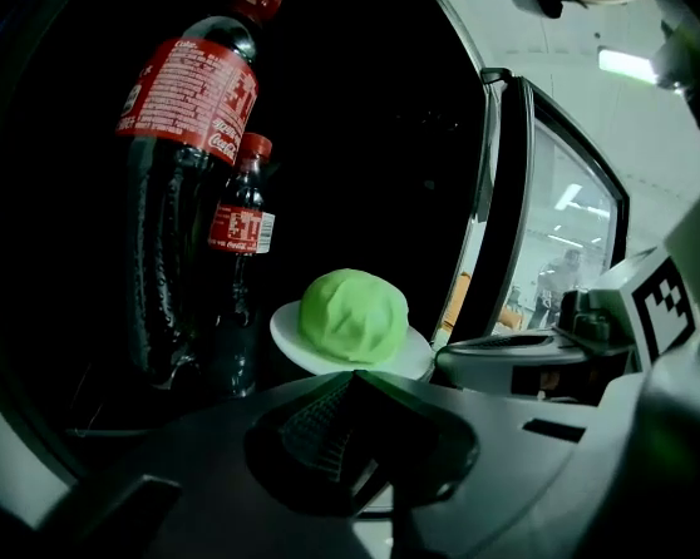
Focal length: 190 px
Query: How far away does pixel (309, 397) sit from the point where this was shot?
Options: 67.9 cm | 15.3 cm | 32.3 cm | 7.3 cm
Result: 7.3 cm
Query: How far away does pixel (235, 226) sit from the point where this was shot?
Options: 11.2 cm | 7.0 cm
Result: 11.2 cm
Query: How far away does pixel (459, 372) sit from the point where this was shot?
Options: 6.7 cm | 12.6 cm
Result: 12.6 cm
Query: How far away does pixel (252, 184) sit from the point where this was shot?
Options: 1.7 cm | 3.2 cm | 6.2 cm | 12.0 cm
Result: 12.0 cm
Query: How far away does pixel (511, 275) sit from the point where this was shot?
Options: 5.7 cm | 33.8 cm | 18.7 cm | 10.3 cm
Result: 18.7 cm
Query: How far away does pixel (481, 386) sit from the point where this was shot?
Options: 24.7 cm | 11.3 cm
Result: 11.3 cm
